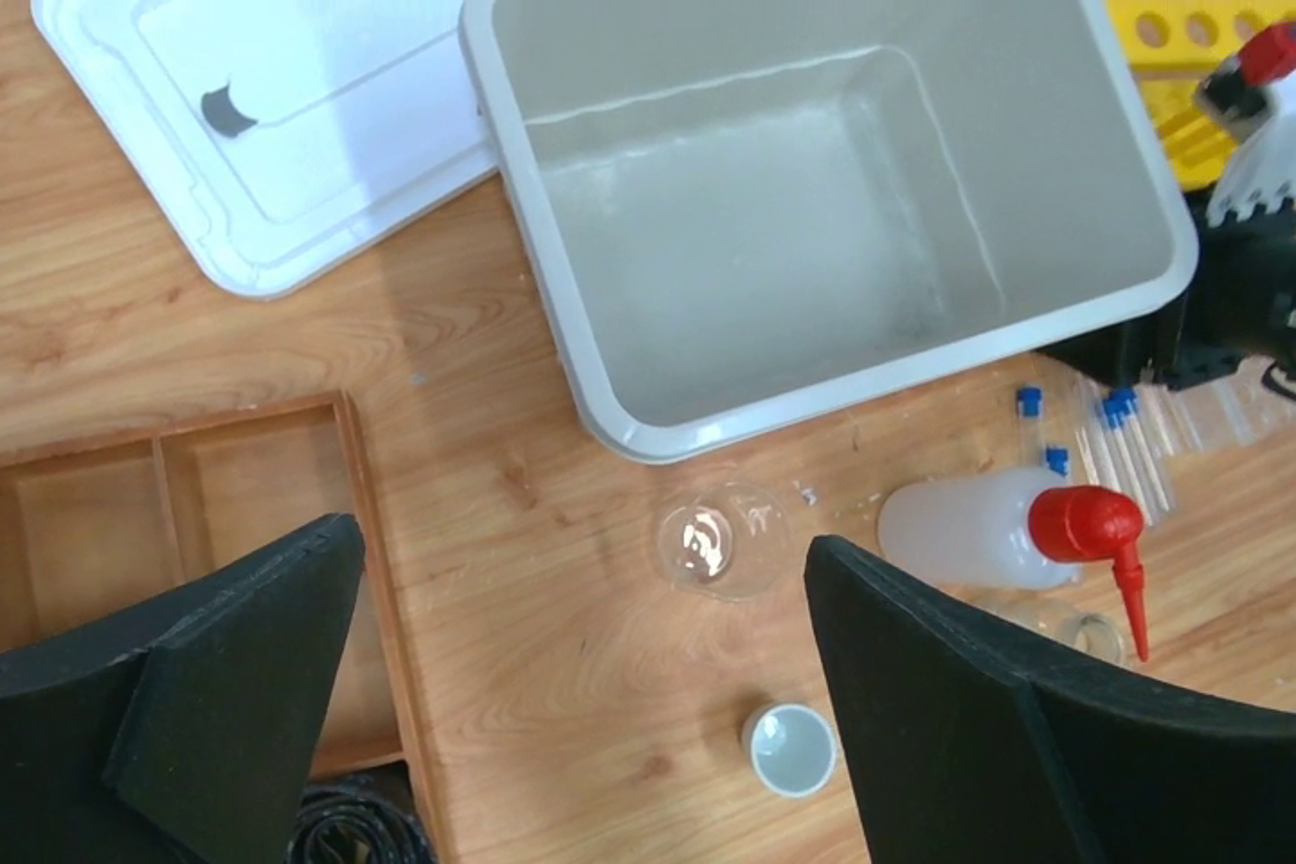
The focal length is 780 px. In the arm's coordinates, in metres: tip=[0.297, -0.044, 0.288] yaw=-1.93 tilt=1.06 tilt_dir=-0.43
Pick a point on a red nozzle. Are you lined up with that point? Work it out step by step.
Red nozzle: at (1086, 517)
Spot straight below the gripper: (514, 567)
Offset right in the picture ≈ 0.230 m
Offset up in the picture ≈ 0.024 m
Picture right, in the arm's axes = (cos(yaw), sin(yaw)) = (cos(-1.93), sin(-1.93)) = (-0.352, -0.936)
Picture up, in the arm's axes = (-sin(yaw), cos(yaw)) = (0.936, -0.352)
Move = offset right × picture right + offset up × picture up = 0.230 × (-0.352, -0.936) + 0.024 × (0.936, -0.352) = (-0.058, -0.224) m
New position = tip + move = (0.297, -0.044) + (-0.058, -0.224) = (0.239, -0.268) m
Length of the move = √((-0.058)² + (-0.224)²) = 0.231 m
Lined up (within 0.02 m)? 0.231 ≥ 0.02, so no
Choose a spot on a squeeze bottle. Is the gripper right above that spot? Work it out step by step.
Squeeze bottle: at (999, 530)
Spot straight below the gripper: (514, 567)
Offset right in the picture ≈ 0.219 m
Offset up in the picture ≈ 0.020 m
Picture right, in the arm's axes = (cos(yaw), sin(yaw)) = (cos(-1.93), sin(-1.93)) = (-0.352, -0.936)
Picture up, in the arm's axes = (-sin(yaw), cos(yaw)) = (0.936, -0.352)
Move = offset right × picture right + offset up × picture up = 0.219 × (-0.352, -0.936) + 0.020 × (0.936, -0.352) = (-0.058, -0.212) m
New position = tip + move = (0.297, -0.044) + (-0.058, -0.212) = (0.239, -0.256) m
Length of the move = √((-0.058)² + (-0.212)²) = 0.220 m
Lined up (within 0.02 m)? 0.220 ≥ 0.02, so no
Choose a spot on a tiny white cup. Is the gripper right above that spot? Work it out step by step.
Tiny white cup: at (789, 733)
Spot straight below the gripper: (514, 567)
Offset right in the picture ≈ 0.146 m
Offset up in the picture ≈ -0.082 m
Picture right, in the arm's axes = (cos(yaw), sin(yaw)) = (cos(-1.93), sin(-1.93)) = (-0.352, -0.936)
Picture up, in the arm's axes = (-sin(yaw), cos(yaw)) = (0.936, -0.352)
Move = offset right × picture right + offset up × picture up = 0.146 × (-0.352, -0.936) + (-0.082) × (0.936, -0.352) = (-0.128, -0.108) m
New position = tip + move = (0.297, -0.044) + (-0.128, -0.108) = (0.169, -0.152) m
Length of the move = √((-0.128)² + (-0.108)²) = 0.167 m
Lined up (within 0.02 m)? 0.167 ≥ 0.02, so no
